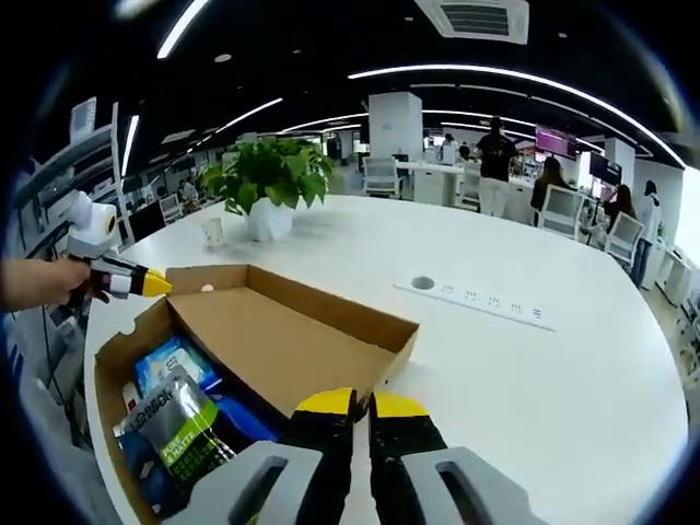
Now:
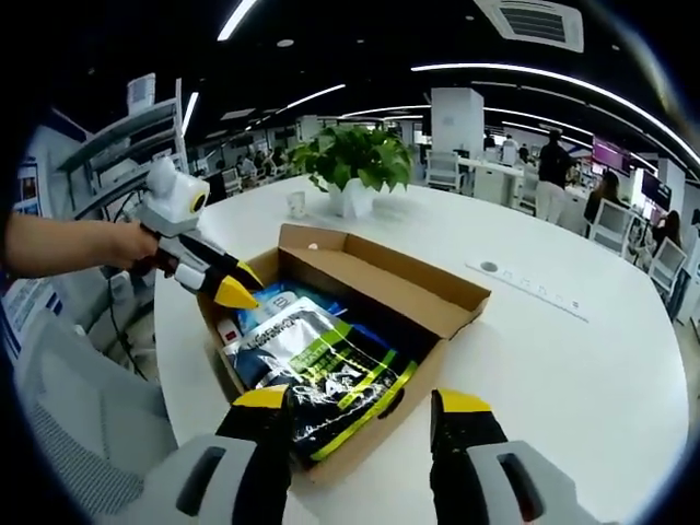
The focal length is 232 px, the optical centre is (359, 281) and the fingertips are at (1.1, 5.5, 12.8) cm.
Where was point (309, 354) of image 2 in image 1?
[178, 444]
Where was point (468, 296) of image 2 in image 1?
[391, 334]
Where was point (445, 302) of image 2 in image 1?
[363, 344]
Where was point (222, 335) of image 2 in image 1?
[126, 403]
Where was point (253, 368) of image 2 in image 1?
[133, 455]
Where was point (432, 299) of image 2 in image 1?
[346, 341]
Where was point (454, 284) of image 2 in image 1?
[373, 320]
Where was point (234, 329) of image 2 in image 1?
[135, 396]
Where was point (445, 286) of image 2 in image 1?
[362, 323]
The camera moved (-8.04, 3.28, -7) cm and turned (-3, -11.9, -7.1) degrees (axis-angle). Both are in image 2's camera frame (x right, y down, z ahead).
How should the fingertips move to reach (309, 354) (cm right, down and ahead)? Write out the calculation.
Same point in image 1: (178, 444)
Lens distortion: too large to triangulate
Depth by eye ~ 20.3 cm
Right of the camera ~ -4.6 cm
Down from the camera ~ 6.8 cm
Offset = (right, down, depth) - fingertips = (-4.6, 6.8, 20.3) - (1.1, 5.5, 12.8) = (-5.7, 1.3, 7.5) cm
Between the fingers? no
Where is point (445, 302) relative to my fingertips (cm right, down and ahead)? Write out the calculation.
Same point in image 1: (363, 344)
Lens distortion: too large to triangulate
Depth by eye ~ 32.7 cm
Right of the camera ~ 12.8 cm
Down from the camera ~ 3.1 cm
Offset = (right, down, depth) - fingertips = (12.8, 3.1, 32.7) - (1.1, 5.5, 12.8) = (11.7, -2.4, 19.9) cm
Between the fingers? no
